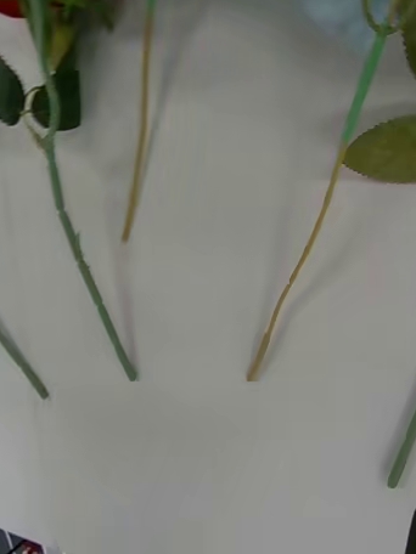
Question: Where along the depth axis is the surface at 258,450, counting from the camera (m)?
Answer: 0.314 metres, roughly.

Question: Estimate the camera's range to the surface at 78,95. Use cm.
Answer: It's roughly 29.0 centimetres from the lens.

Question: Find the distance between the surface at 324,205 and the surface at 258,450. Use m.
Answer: I'd say 0.165 metres.

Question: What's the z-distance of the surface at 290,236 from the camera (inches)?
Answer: 10.7 inches, roughly.

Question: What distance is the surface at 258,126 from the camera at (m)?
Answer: I'd estimate 0.264 metres.

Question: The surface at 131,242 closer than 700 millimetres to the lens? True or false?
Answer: True

